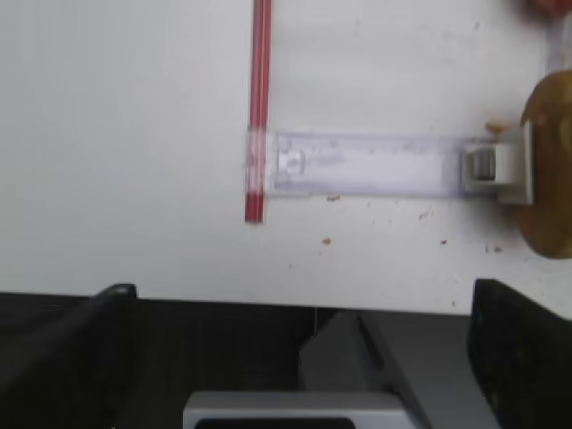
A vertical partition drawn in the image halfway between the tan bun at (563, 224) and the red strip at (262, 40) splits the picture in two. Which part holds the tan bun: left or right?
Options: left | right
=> right
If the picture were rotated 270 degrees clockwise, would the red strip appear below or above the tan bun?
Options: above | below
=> below
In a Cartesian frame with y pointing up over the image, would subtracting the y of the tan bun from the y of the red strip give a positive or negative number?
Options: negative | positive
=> positive
